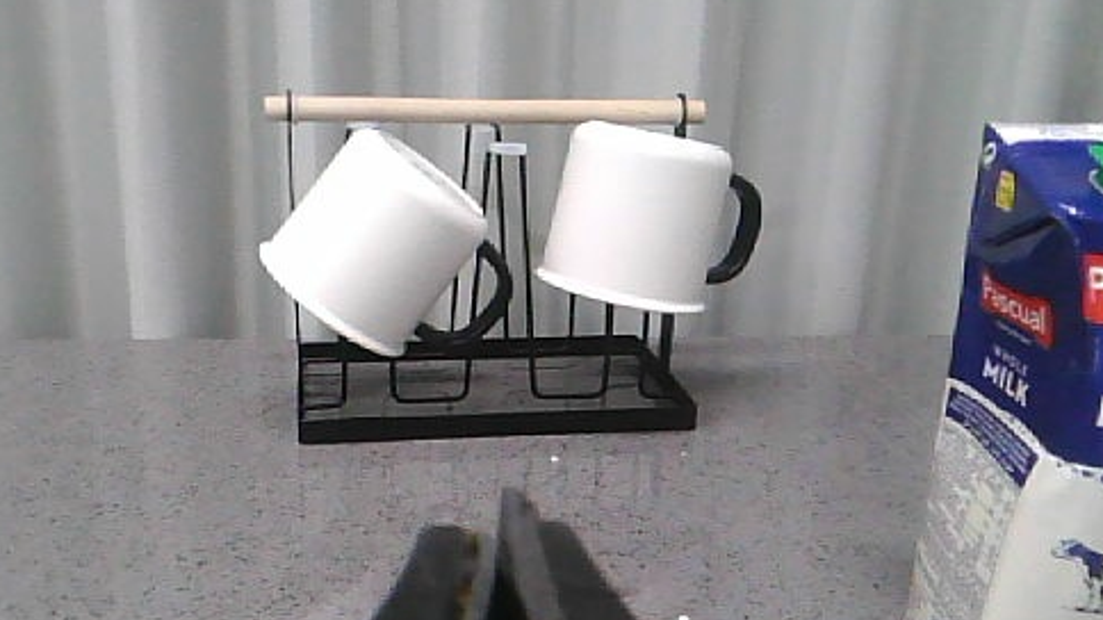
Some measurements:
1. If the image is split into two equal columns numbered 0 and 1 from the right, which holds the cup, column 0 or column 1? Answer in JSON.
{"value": "column 1"}
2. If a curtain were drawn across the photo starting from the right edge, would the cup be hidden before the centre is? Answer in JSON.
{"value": "no"}
